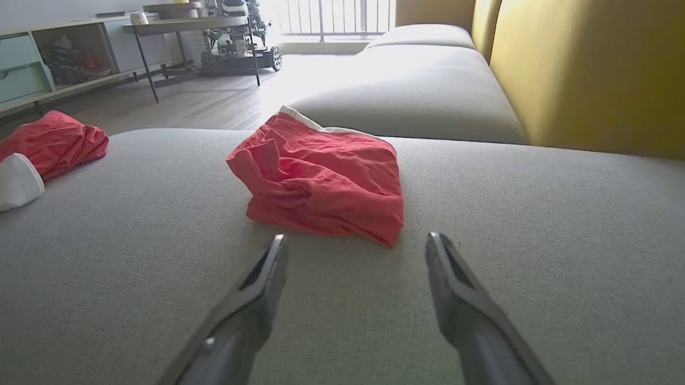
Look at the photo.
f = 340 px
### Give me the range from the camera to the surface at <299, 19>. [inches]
162.0in

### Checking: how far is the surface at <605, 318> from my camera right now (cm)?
21.8cm

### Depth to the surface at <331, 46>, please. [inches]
157.8in

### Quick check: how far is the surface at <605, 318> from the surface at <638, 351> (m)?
0.026m

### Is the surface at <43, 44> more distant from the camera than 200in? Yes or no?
no

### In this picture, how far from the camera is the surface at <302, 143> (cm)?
37.0cm

